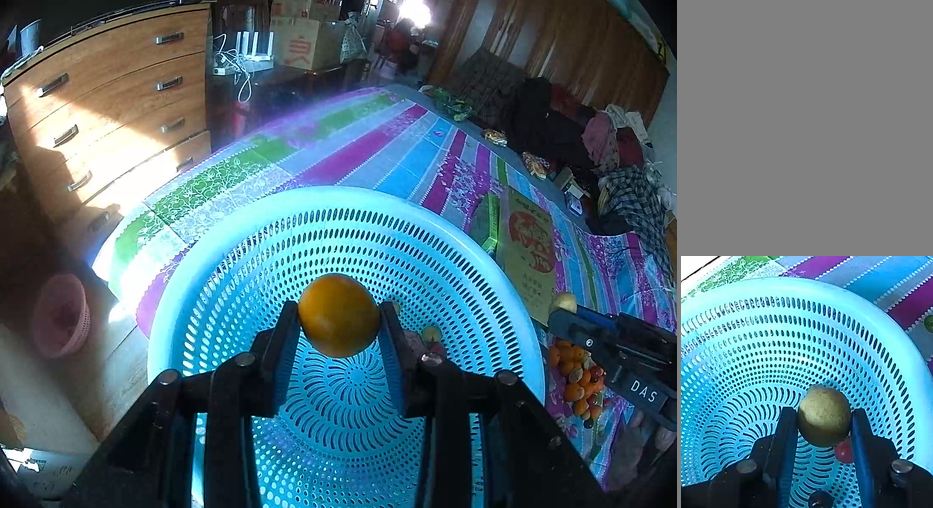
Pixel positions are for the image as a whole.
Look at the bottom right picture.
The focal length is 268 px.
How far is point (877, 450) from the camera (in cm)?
9.0
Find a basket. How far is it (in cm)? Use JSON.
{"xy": [719, 337], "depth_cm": 33.1}
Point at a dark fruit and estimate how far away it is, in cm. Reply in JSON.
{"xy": [820, 500], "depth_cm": 23.9}
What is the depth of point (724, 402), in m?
0.34
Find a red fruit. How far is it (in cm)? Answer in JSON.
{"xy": [844, 451], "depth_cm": 26.8}
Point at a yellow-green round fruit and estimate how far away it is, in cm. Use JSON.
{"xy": [824, 416], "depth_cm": 11.1}
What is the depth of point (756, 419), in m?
0.32
